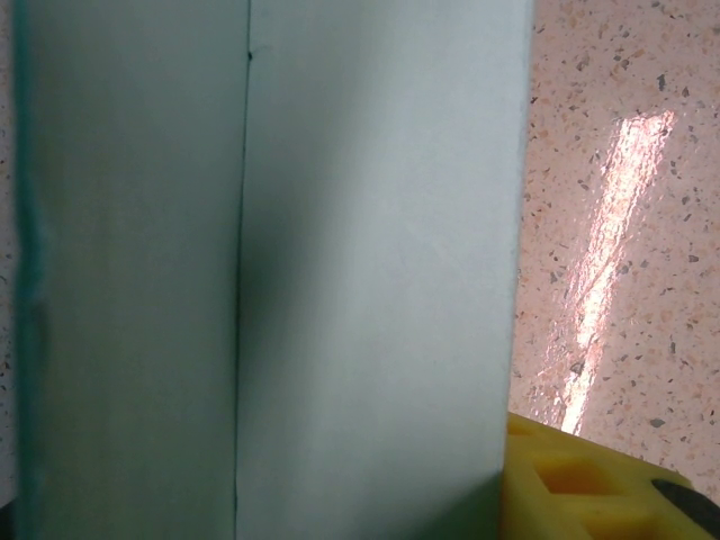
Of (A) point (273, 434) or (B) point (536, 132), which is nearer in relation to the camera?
(A) point (273, 434)

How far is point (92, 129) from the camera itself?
0.050 meters

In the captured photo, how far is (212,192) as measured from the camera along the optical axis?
0.057m

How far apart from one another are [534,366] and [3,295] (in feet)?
0.689

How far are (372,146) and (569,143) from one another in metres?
0.128

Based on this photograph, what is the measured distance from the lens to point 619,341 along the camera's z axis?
161 mm

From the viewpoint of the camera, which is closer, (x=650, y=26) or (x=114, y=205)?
(x=114, y=205)

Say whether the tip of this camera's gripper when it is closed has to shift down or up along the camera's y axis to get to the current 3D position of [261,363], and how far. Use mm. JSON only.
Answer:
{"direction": "up", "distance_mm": 21}

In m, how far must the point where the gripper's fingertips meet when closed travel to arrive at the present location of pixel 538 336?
0.096

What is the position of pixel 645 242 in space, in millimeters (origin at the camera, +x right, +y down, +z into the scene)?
(104, -10, 158)

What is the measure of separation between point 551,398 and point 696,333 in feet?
0.189

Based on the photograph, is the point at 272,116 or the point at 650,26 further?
the point at 650,26

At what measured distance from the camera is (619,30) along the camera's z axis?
155 millimetres

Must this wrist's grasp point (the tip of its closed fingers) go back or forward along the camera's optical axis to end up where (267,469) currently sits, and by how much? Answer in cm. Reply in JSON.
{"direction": "back", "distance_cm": 3.3}

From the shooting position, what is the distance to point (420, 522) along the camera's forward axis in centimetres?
6.0

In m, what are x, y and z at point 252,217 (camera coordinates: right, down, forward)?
(-0.014, -0.007, 0.059)

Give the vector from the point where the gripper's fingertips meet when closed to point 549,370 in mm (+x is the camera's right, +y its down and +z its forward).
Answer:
(70, 4, 70)

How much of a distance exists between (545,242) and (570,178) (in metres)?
0.025

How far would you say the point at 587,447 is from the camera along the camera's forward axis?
71 mm

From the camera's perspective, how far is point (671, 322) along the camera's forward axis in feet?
0.523

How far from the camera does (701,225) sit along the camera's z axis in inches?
6.18

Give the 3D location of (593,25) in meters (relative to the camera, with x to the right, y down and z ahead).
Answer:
(0.084, -0.088, 0.156)

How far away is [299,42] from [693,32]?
168 millimetres

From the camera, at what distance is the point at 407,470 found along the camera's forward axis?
6.0cm

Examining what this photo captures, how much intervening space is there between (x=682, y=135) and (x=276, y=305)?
0.168m
